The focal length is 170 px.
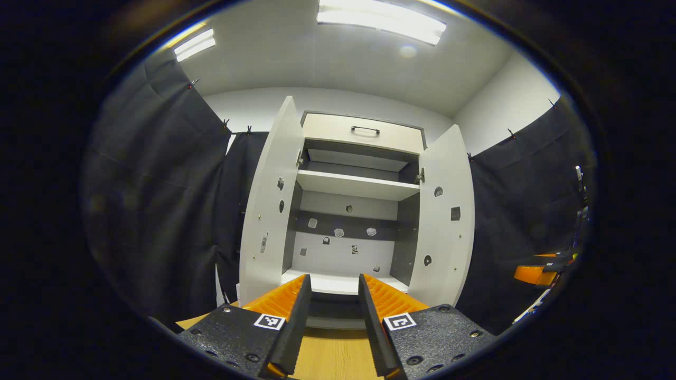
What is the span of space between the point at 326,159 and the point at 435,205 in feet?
1.81

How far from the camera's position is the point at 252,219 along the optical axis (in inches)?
11.83

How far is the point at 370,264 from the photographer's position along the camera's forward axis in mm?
808

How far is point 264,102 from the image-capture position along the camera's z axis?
1.74 meters

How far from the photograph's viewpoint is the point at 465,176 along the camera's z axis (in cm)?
33.9

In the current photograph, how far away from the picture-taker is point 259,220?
0.33m

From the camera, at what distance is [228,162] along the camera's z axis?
3.565 feet

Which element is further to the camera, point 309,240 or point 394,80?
point 394,80

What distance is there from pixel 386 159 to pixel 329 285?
660 millimetres

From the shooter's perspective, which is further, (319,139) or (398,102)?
(398,102)

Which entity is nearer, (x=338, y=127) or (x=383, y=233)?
(x=338, y=127)

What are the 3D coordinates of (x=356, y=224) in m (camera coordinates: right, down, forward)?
(0.103, 0.180, 0.834)

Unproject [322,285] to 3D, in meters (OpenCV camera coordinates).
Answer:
(-0.050, 0.409, 0.570)

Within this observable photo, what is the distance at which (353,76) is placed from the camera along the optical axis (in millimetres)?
1614

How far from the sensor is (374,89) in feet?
5.86

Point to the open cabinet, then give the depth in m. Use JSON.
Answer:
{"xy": [349, 184], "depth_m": 0.653}

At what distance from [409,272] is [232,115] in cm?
250.0

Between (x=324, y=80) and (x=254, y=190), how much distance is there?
2.18 metres
